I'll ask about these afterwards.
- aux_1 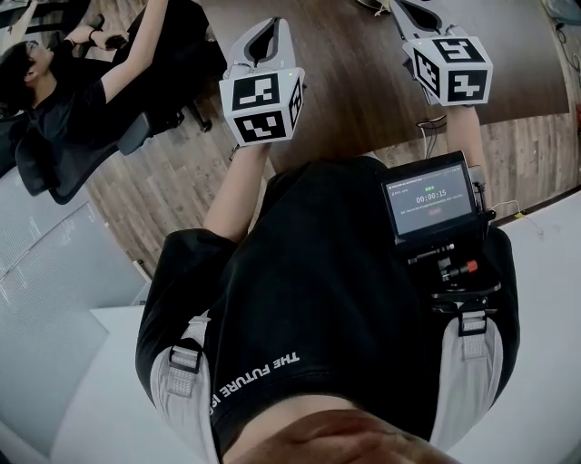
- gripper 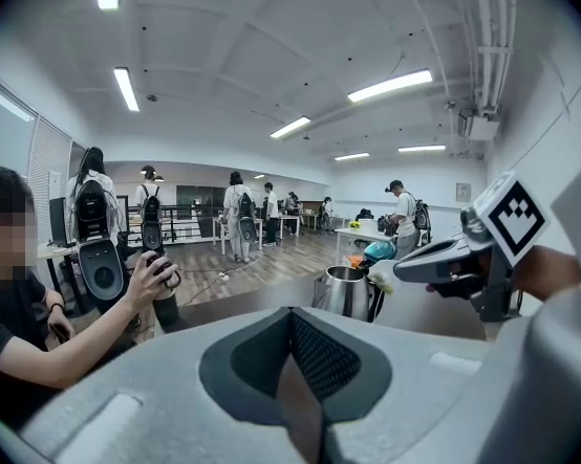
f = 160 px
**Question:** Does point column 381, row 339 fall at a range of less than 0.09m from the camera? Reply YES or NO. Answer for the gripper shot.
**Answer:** YES

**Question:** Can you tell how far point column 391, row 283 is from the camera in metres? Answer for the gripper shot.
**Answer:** 0.193

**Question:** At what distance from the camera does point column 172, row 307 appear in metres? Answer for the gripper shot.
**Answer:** 0.355

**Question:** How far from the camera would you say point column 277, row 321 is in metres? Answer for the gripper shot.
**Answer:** 0.091

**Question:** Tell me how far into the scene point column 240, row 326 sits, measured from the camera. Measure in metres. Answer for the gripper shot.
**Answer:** 0.079

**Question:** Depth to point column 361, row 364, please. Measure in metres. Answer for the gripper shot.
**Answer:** 0.048

